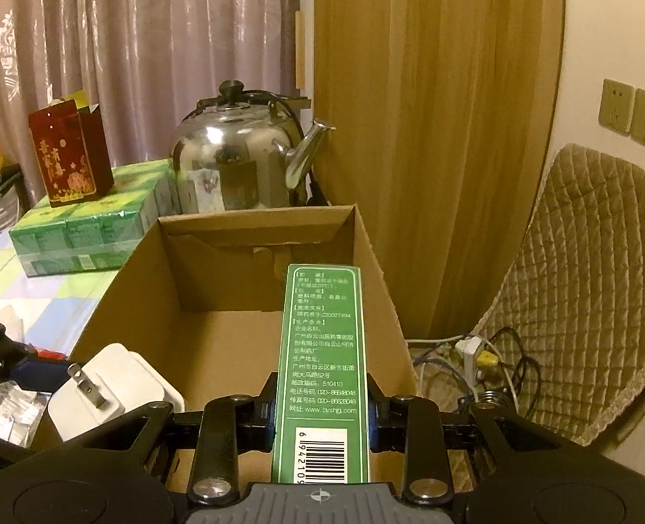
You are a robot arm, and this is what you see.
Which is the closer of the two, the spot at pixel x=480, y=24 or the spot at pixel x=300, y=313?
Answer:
Of the spot at pixel x=300, y=313 and the spot at pixel x=480, y=24, the one nearer the lens is the spot at pixel x=300, y=313.
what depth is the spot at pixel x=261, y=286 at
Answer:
The distance from the camera to the spot at pixel x=261, y=286 is 0.41 meters.
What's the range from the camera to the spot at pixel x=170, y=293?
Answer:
The z-distance from the camera to the spot at pixel x=170, y=293 is 0.39 meters.
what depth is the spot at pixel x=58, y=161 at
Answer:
In this image, the depth of the spot at pixel x=58, y=161 is roughly 0.46 meters.
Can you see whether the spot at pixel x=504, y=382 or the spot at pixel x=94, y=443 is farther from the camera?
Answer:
Of the spot at pixel x=504, y=382 and the spot at pixel x=94, y=443, the one with the larger depth is the spot at pixel x=504, y=382.
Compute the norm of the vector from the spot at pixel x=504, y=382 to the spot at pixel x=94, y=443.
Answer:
The distance from the spot at pixel x=504, y=382 to the spot at pixel x=94, y=443 is 0.77 meters.
